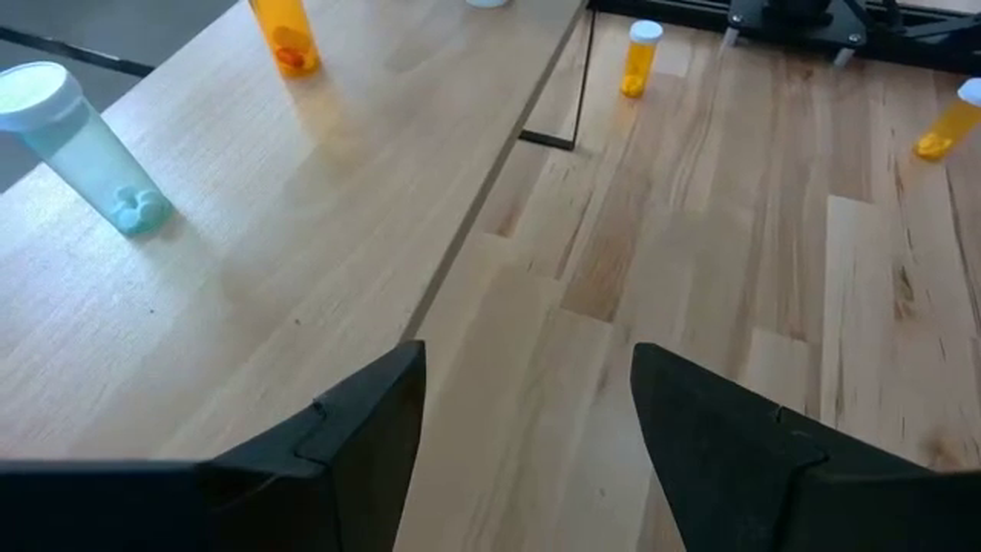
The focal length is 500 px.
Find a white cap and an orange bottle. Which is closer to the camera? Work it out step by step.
White cap: at (39, 85), depth: about 15.6 cm
Orange bottle: at (287, 45), depth: about 24.5 cm
Comparison: 15.6 < 24.5
Answer: white cap
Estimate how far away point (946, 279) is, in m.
0.34
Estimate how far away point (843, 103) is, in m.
0.45
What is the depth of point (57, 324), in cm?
17.7
